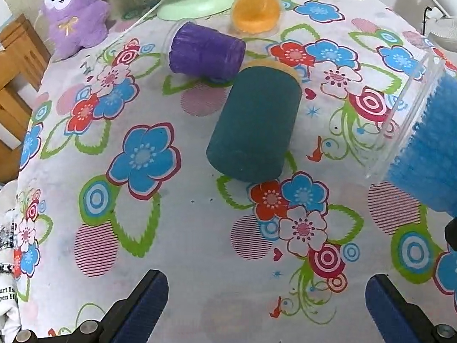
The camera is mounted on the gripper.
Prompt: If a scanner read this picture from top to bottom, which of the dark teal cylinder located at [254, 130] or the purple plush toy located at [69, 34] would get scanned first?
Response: the purple plush toy

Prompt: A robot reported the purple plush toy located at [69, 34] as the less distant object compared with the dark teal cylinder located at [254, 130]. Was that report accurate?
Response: no

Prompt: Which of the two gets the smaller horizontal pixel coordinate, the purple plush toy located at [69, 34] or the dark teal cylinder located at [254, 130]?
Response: the purple plush toy

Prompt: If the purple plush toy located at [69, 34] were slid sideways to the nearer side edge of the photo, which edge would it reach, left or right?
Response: left

